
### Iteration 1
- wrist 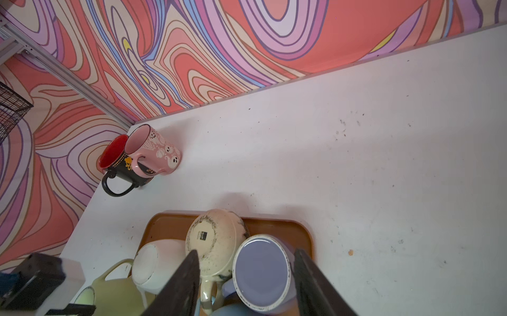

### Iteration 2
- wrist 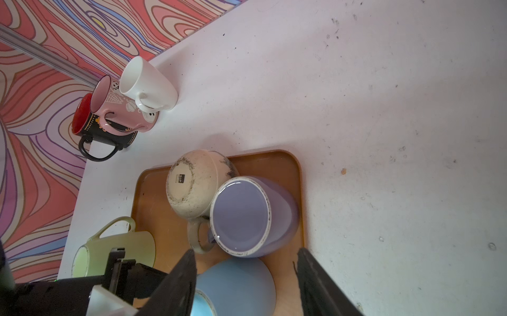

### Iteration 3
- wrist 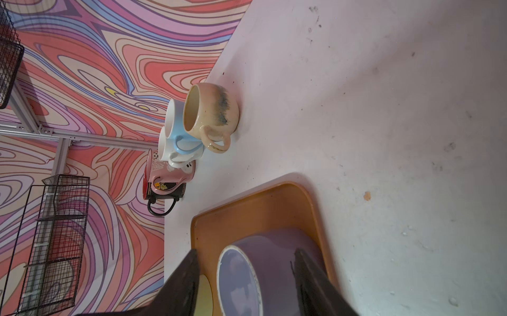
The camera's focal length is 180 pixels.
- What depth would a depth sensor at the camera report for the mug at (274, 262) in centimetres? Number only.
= 15.9
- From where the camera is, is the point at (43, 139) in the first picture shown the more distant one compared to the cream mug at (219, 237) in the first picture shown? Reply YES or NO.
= YES
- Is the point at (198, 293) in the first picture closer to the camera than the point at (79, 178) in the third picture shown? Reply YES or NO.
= YES
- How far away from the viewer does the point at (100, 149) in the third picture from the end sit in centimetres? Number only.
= 73.3
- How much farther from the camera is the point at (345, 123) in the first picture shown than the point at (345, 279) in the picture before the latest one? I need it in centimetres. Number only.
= 15.8
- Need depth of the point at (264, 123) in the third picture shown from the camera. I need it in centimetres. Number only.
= 29.2
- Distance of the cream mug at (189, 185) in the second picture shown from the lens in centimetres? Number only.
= 23.4
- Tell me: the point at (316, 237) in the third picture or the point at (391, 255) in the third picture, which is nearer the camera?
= point at (391, 255) in the third picture
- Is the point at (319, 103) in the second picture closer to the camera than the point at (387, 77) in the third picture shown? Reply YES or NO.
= NO
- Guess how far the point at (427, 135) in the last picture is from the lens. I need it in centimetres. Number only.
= 13.6
